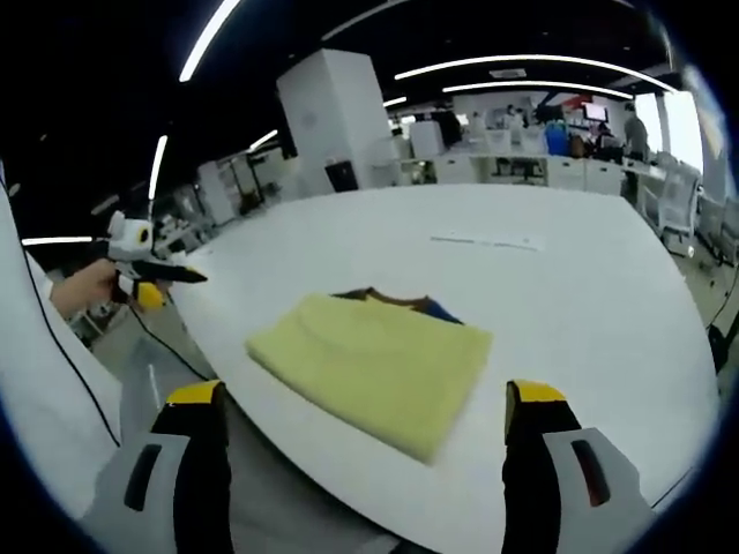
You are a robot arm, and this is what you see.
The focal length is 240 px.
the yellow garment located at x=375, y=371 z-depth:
31 cm
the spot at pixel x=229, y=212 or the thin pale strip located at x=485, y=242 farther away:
the spot at pixel x=229, y=212
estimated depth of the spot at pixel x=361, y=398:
28 cm
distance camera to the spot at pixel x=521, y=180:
338 cm
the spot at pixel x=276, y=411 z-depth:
29 cm
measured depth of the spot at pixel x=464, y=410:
23 cm
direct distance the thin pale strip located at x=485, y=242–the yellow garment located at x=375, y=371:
41 cm
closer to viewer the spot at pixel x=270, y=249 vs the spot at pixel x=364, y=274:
the spot at pixel x=364, y=274
